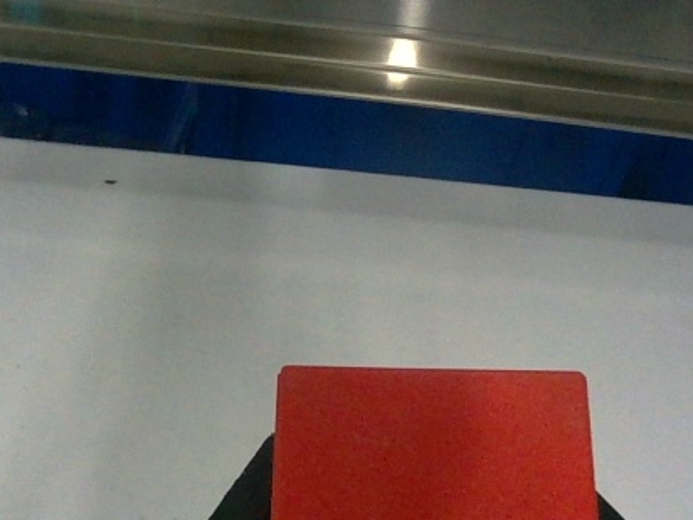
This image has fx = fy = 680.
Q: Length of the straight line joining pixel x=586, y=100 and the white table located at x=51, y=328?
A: about 28.3 centimetres
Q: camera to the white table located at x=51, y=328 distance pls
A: about 32.1 centimetres
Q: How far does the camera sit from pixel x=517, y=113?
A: about 34.0 centimetres
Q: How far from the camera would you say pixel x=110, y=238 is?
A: about 36.2 centimetres
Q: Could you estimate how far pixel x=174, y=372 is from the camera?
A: about 31.2 centimetres
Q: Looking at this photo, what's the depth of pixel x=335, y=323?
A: about 34.2 centimetres
